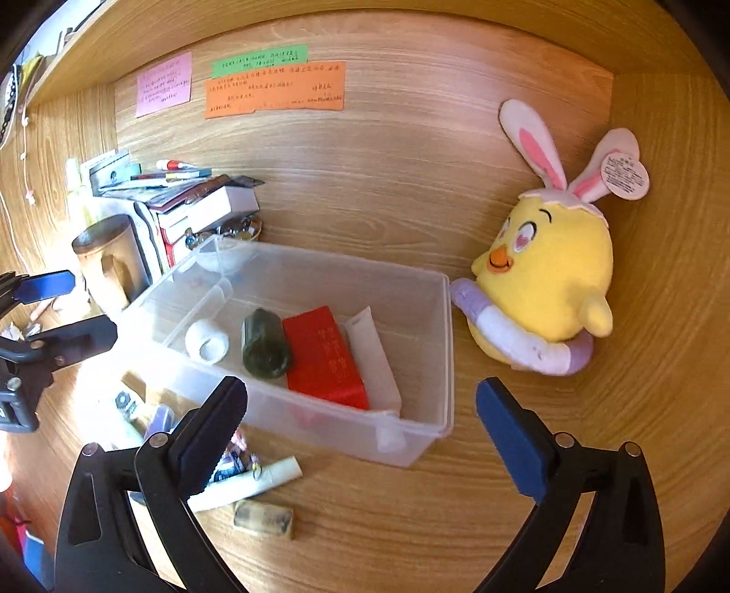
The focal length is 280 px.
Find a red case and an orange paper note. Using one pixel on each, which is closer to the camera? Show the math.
Red case: at (323, 371), depth: about 21.9 cm
Orange paper note: at (315, 85), depth: about 25.3 cm
Comparison: 21.9 < 25.3
Closer to the camera: red case
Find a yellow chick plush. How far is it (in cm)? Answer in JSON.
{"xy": [533, 307], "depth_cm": 19.3}
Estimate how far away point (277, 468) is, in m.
0.16
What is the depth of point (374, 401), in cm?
20.8
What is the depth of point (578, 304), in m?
0.17
